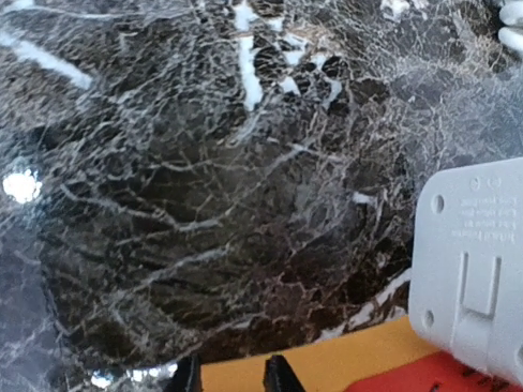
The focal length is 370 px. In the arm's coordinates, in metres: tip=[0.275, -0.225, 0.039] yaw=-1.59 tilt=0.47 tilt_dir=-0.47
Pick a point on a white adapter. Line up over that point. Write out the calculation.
White adapter: pixel (496, 285)
Where the gripper would land: (219, 333)
Error right in the picture ≈ 0.061 m
Error up in the picture ≈ 0.025 m
Picture right, in the arm's axes = (cos(yaw), sin(yaw)) = (cos(-1.59), sin(-1.59)) = (-0.019, -1.000)
Picture up, in the arm's axes = (-sin(yaw), cos(yaw)) = (1.000, -0.019)
Move = error right × picture right + error up × picture up = 0.061 × (-0.019, -1.000) + 0.025 × (1.000, -0.019) = (0.024, -0.061) m
New position = tip + move = (0.275, -0.225) + (0.024, -0.061) = (0.299, -0.286) m
Length of the move = √(0.024² + (-0.061)²) = 0.066 m
Lined up already (within 0.02 m)? 0.066 ≥ 0.02, so no
